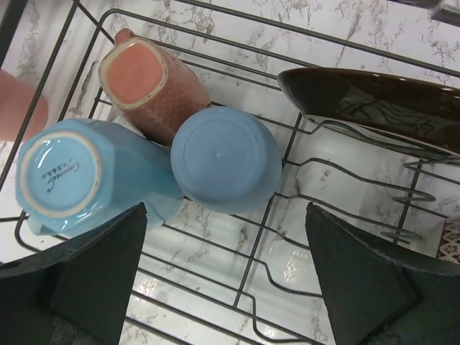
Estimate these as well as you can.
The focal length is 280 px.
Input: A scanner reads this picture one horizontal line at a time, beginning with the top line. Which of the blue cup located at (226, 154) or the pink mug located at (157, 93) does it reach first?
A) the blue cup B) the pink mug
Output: B
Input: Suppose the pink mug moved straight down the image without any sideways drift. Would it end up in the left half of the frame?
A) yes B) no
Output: A
